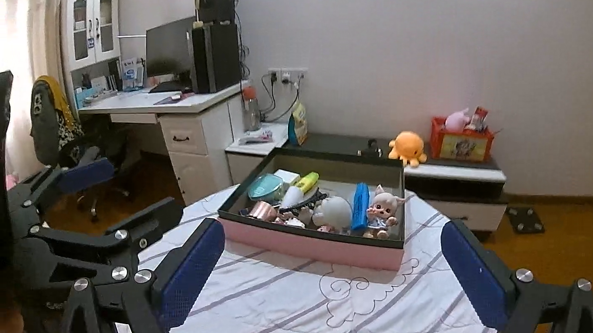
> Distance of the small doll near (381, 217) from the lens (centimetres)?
36 cm
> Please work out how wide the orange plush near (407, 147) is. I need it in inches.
6 in
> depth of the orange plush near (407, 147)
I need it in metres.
1.19 m
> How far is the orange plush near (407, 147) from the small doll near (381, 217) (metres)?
0.89 m
